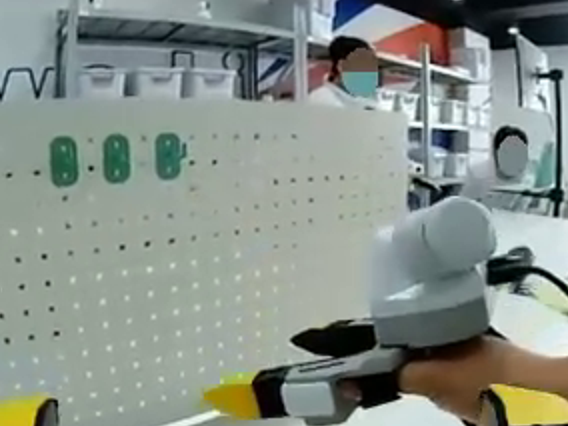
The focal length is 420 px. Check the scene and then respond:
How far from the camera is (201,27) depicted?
7.916ft

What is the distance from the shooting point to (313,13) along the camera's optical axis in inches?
112.34

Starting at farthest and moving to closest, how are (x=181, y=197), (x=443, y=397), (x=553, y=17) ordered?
(x=553, y=17) → (x=181, y=197) → (x=443, y=397)

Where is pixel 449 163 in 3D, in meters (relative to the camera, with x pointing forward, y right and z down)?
(4.155, 1.721, -0.510)

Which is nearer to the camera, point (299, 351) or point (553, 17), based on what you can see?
point (299, 351)

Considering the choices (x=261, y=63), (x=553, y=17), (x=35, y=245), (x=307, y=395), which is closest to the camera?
(x=307, y=395)

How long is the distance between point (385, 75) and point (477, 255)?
4067mm

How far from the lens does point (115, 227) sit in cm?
37.7

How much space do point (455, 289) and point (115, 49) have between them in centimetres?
285.6

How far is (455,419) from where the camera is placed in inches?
17.80

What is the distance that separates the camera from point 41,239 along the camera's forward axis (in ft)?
1.102

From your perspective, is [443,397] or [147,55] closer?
[443,397]

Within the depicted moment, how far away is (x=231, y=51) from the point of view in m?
3.062

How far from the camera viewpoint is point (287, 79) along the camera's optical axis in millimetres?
3121

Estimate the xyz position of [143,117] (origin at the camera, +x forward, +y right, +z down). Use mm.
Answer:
(377, -133, -91)

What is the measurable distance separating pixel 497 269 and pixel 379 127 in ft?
1.278

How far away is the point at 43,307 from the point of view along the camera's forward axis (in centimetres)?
34.3

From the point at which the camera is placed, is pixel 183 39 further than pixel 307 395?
Yes

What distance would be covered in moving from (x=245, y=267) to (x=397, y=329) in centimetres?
27.7

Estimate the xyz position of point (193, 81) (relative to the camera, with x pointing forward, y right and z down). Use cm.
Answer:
(230.7, -51.8, -75.6)

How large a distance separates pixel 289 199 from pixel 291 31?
272.5cm

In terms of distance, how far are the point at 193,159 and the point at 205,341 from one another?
0.661ft

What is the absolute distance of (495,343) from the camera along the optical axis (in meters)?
0.210
